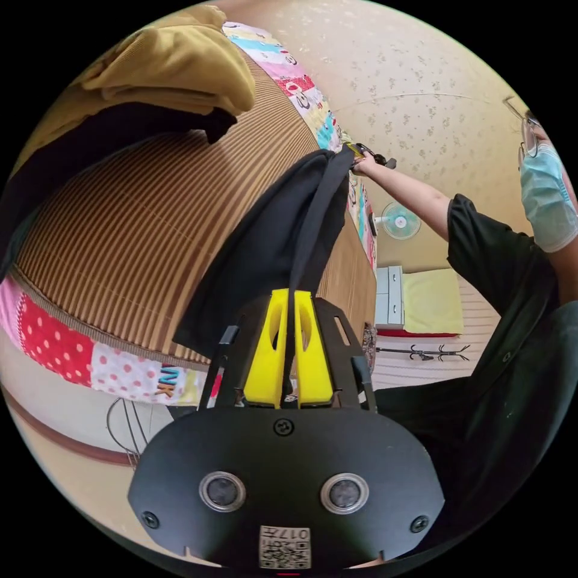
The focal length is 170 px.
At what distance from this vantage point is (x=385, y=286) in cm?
257.3

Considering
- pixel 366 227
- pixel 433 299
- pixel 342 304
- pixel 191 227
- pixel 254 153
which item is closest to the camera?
pixel 191 227

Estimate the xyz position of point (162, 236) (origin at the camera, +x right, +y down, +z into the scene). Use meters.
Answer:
(-0.171, -0.078, 0.177)

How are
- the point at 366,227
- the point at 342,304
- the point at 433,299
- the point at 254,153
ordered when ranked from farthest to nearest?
the point at 433,299
the point at 366,227
the point at 342,304
the point at 254,153

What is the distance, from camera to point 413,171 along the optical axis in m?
1.127

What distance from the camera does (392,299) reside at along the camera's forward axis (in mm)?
2427

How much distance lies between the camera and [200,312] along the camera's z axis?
0.219 meters

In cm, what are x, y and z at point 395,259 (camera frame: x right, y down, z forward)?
(173.5, -59.5, 247.0)

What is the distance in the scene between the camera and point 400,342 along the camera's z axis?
2.609 meters

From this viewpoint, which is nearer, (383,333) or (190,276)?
(190,276)

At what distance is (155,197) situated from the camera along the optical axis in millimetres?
161

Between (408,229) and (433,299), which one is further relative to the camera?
(433,299)

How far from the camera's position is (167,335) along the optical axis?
181 mm

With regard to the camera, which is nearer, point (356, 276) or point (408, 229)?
point (356, 276)

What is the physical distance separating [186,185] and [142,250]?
122 mm

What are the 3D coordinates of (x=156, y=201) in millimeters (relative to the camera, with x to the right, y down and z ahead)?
(-183, -127, 163)

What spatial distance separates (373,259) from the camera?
1.563 m

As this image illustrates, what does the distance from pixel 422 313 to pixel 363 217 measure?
1967mm

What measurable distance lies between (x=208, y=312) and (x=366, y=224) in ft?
5.391

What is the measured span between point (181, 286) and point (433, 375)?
11.174 feet

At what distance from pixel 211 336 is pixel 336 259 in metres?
0.606

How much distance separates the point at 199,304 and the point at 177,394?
0.136 metres

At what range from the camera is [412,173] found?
3.795 feet
